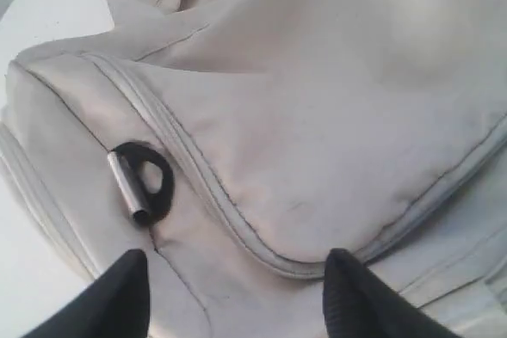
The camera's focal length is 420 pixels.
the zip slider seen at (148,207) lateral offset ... left 0.036 m
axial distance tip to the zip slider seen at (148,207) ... 0.058 m
